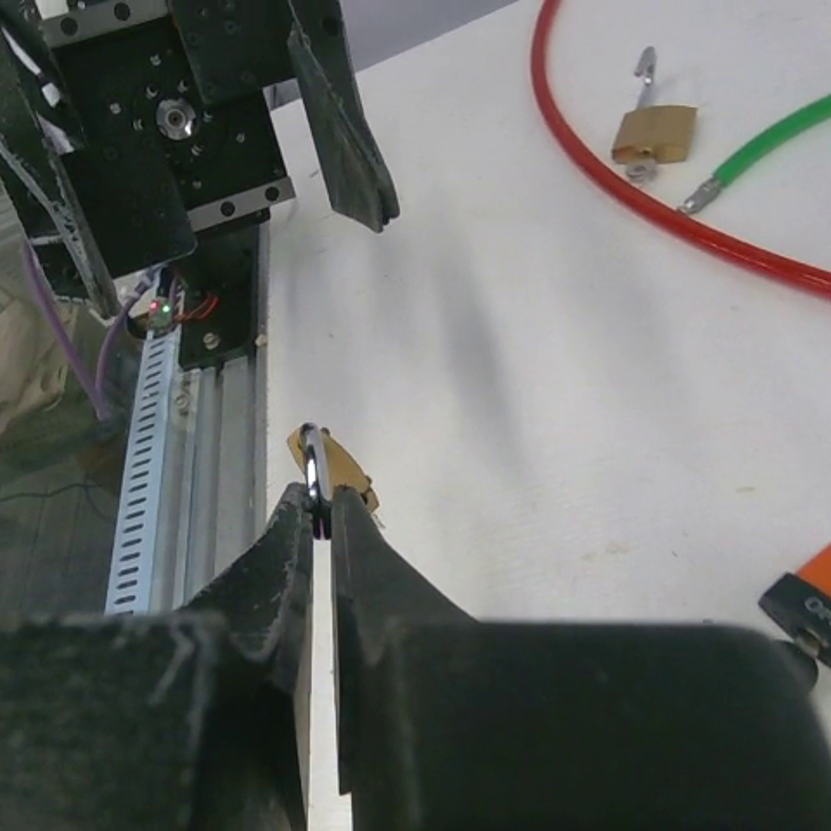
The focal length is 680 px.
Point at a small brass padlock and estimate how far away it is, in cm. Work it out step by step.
Position in the image: (653, 134)
Endpoints: (631, 111), (694, 130)
Apparent size = √((694 - 631)² + (130 - 111)²) = 66 px
Physical size ≈ 4.6 cm
Distance = focal length · physical size / apparent size = 680 · 4.6 / 66 = 47.4 cm
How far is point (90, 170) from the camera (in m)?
0.255
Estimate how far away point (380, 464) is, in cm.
42.9
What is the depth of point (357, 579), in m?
0.091
